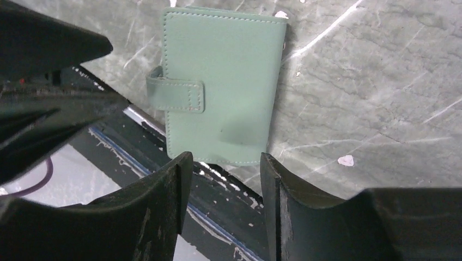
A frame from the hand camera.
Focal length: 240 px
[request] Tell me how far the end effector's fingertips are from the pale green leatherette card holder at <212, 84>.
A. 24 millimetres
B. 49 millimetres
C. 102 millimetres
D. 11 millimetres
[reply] B.
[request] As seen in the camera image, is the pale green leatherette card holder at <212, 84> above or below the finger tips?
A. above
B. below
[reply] A.
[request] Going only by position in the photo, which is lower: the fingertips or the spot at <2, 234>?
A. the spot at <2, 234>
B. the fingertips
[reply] A.
